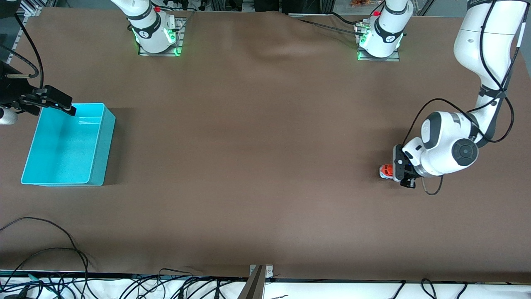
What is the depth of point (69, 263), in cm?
97.3
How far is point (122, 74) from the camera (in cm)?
121.8
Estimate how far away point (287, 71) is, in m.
1.21
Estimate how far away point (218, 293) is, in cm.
92.0
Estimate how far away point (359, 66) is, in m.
1.23
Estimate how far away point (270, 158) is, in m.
1.09
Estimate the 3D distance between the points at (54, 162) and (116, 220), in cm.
36.4
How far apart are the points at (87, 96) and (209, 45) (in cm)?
58.7
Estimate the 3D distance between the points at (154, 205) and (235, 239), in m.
0.34
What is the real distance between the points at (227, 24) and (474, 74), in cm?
116.2
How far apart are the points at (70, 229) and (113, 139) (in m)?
0.37
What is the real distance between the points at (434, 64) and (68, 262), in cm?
170.0
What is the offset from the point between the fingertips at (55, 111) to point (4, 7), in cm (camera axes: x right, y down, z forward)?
10.3, -13.0, -23.5
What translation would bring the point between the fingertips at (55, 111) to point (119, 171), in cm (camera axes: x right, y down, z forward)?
-7.3, 17.8, 42.1
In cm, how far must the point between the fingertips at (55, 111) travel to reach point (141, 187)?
46.6
